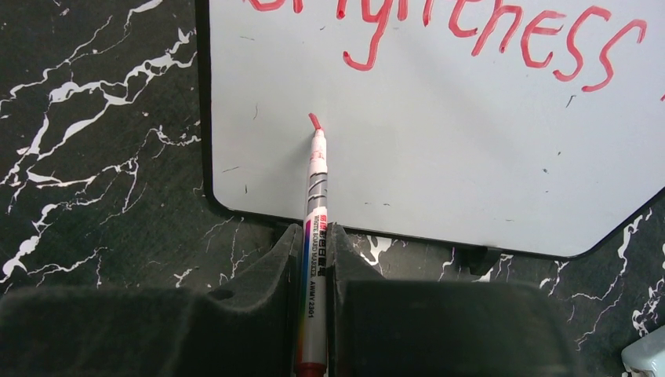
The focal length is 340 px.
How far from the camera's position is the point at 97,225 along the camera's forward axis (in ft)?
0.777

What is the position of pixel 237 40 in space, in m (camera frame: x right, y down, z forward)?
(-0.045, -0.070, 0.158)

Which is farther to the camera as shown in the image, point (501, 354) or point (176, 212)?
point (176, 212)

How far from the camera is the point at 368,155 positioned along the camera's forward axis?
0.202 metres

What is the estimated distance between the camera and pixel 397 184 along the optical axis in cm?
21.7

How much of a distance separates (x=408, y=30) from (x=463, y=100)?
4.8cm

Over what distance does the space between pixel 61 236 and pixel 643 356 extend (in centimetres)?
46.8

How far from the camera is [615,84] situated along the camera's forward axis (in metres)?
0.170

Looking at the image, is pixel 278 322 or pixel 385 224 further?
pixel 385 224

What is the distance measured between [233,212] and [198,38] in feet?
0.385

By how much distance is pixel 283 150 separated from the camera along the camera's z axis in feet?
0.655

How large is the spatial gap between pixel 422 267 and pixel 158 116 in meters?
0.239

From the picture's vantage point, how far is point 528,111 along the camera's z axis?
0.181m

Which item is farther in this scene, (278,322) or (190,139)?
(190,139)

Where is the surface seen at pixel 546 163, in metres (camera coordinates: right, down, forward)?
(0.129, -0.017, 0.205)

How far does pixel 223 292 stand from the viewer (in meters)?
0.074

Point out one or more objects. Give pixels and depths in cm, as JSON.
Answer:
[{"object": "whiteboard", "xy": [470, 157], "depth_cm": 20.2}, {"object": "marker", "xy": [316, 188], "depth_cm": 15.5}]

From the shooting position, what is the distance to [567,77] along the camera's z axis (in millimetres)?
168
